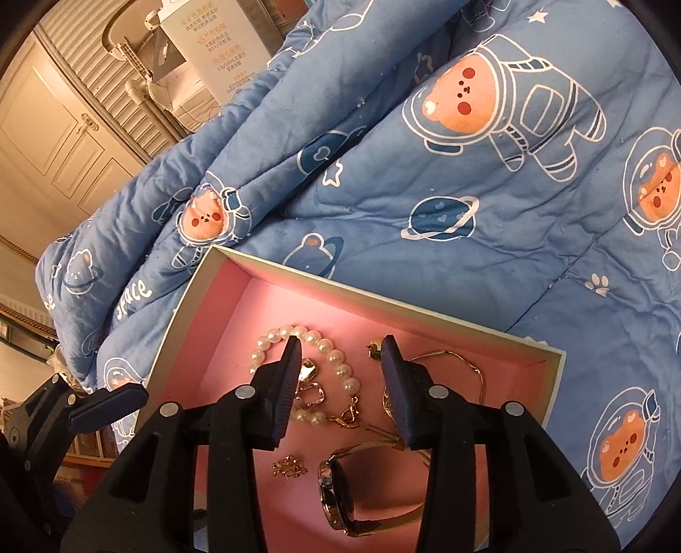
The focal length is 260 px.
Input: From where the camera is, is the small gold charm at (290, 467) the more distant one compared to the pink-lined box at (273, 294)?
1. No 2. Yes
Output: 1
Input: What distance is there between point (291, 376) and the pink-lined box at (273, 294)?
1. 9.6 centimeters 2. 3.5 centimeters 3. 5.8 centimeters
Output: 1
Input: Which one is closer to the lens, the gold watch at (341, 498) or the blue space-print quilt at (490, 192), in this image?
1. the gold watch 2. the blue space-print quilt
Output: 1
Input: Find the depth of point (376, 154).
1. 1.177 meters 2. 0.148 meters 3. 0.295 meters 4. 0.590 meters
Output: 2
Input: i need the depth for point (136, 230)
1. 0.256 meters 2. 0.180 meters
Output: 2
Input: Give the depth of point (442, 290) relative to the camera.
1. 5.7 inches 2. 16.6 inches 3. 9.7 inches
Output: 1
